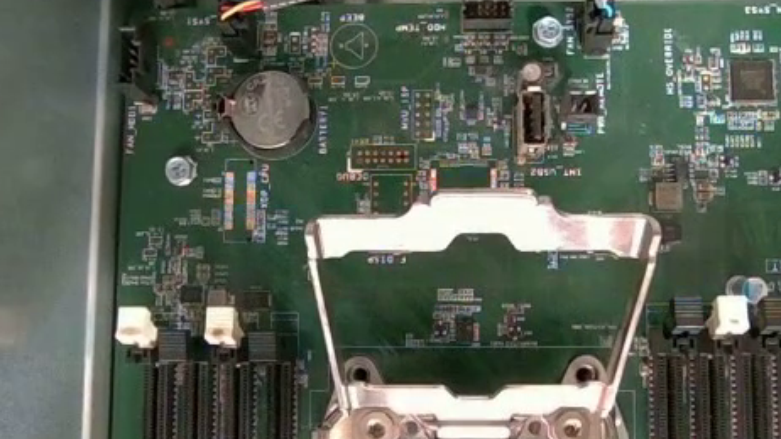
Pushing the coin battery near (269, 112) from its left side in the image, would it travel toward the edge or the middle of the photo?
the middle
To drop the coin battery near (269, 112) out of the shot soonest, which way should the camera pan, left or right?
right
